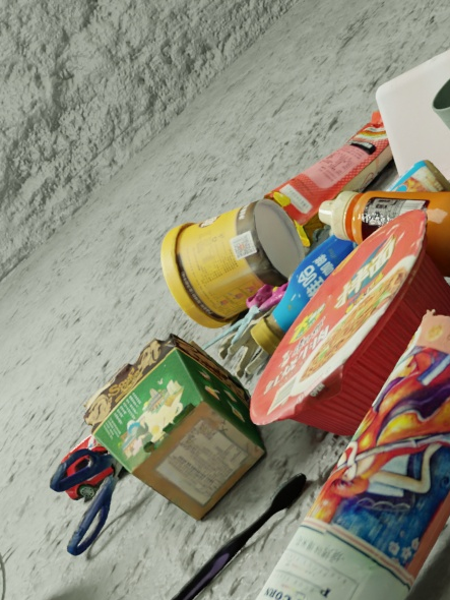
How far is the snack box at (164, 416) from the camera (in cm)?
75.9
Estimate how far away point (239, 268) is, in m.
0.933
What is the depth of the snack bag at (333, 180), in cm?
106.8
